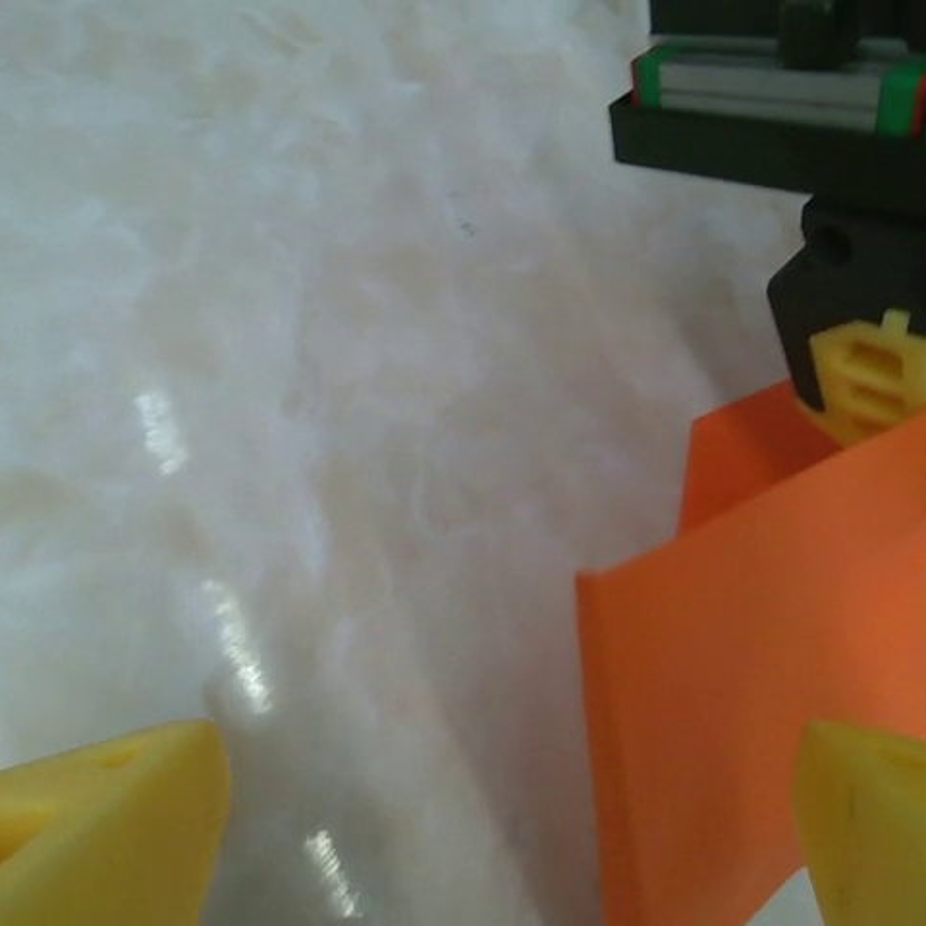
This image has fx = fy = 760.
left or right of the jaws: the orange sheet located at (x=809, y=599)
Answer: right
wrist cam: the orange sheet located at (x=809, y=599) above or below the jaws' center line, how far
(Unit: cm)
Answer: up: 0.7 centimeters
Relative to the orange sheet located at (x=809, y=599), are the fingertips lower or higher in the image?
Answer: lower
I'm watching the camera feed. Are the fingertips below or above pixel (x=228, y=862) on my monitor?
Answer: above
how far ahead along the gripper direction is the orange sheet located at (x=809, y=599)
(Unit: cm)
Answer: approximately 2.3 centimeters
